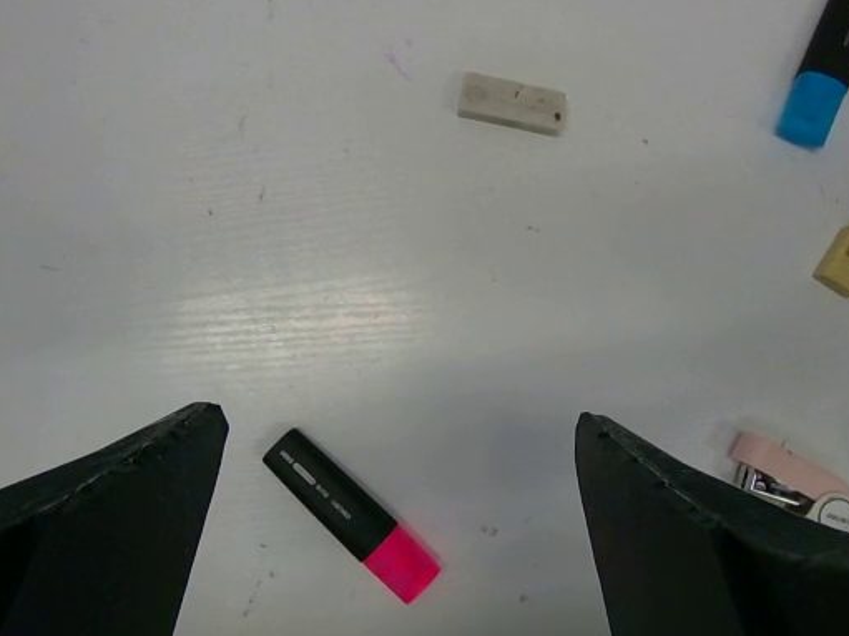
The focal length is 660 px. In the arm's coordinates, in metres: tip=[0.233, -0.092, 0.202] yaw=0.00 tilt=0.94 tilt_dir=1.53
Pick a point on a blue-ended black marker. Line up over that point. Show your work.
Blue-ended black marker: pixel (833, 53)
Where the gripper would land: (392, 401)
Offset right in the image ~ 0.227 m
Offset up in the image ~ 0.182 m
Image right, in the arm's axes = (cos(yaw), sin(yaw)) = (cos(0.00), sin(0.00)) = (1.000, 0.000)
Image up, in the arm's axes = (-sin(yaw), cos(yaw)) = (0.000, 1.000)
Move = offset right * image right + offset up * image up = 0.227 * (1.000, 0.000) + 0.182 * (0.000, 1.000) = (0.227, 0.182) m
Target = tip + move = (0.233, -0.092) + (0.227, 0.182) = (0.460, 0.090) m
Length of the move = sqrt(0.227**2 + 0.182**2) = 0.291 m
Lined up to begin with (within 0.02 m)? 0.291 >= 0.02, so no
